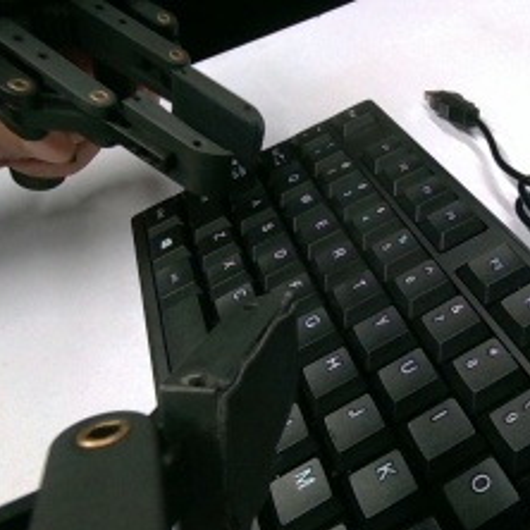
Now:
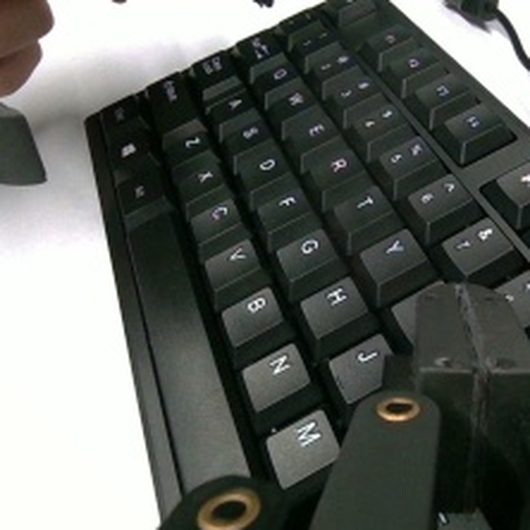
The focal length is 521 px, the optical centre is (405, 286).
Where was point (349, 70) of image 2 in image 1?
[351, 173]
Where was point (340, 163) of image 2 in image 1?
[340, 251]
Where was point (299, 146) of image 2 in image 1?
[307, 238]
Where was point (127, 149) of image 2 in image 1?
[165, 242]
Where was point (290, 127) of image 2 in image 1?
[300, 222]
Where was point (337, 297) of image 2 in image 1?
[334, 363]
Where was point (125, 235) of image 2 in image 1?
[160, 314]
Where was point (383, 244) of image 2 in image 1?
[373, 318]
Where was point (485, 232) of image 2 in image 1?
[457, 307]
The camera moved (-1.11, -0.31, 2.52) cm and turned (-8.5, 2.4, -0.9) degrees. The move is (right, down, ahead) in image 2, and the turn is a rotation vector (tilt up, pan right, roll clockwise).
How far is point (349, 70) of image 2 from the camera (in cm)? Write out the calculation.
Same point in image 1: (351, 173)
Lens distortion: small
Corrected for the turn = (351, 173) rotated by (8.5, -2.4, 0.9) degrees = (328, 87)
Disparity in x = 328 - 349 = -21 px
Pixels from centre = 328 - 405 = -77 px
Depth = (focal length × move right - pixels from centre × move ahead) / disparity = (521 × (-1.11) - (-77) × 2.52) / (-21) = (-578.31 - (-194.04)) / (-21) = -384.27 / (-21) = 18.3 cm
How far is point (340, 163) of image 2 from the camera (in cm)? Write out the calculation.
Same point in image 1: (340, 251)
Lens distortion: small
Corrected for the turn = (340, 251) rotated by (8.5, -2.4, 0.9) degrees = (317, 170)
Disparity in x = 317 - 340 = -23 px
Pixels from centre = 317 - 405 = -88 px
Depth = (focal length × move right - pixels from centre × move ahead) / disparity = (521 × (-1.11) - (-88) × 2.52) / (-23) = (-578.31 - (-221.76)) / (-23) = -356.55 / (-23) = 15.5 cm
